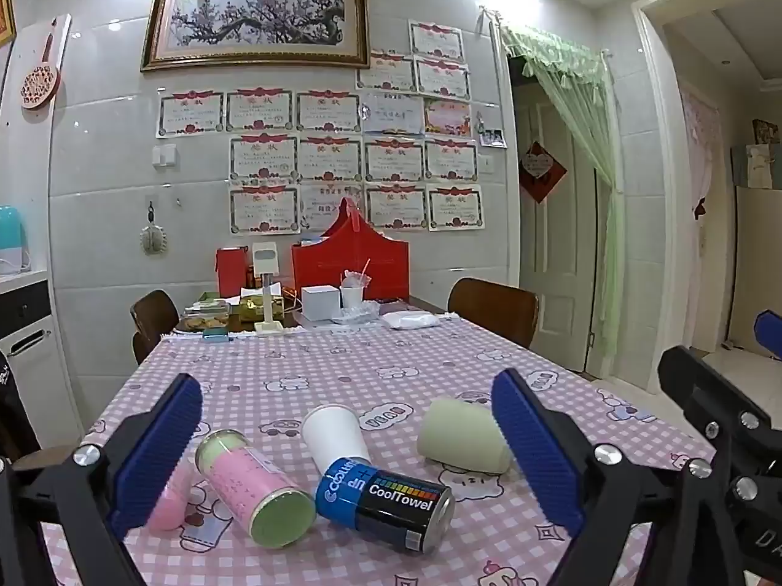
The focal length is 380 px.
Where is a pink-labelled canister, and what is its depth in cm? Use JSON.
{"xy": [253, 486], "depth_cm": 28.0}
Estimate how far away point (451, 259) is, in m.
1.635
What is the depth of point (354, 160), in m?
1.496
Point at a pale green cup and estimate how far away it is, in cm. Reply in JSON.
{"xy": [461, 440], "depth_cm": 36.3}
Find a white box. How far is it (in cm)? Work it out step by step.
Position in the image: (319, 302)
Endpoints: (302, 305), (340, 302)
Span in the image = √((340 − 302)² + (305 − 302)²) = 38 px
Real span ≈ 11.6 cm
Depth = focal length × real span / span in the image = 380 × 11.6 / 38 = 116.0 cm
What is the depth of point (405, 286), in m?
1.383
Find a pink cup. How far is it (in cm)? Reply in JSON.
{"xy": [170, 500], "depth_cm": 27.5}
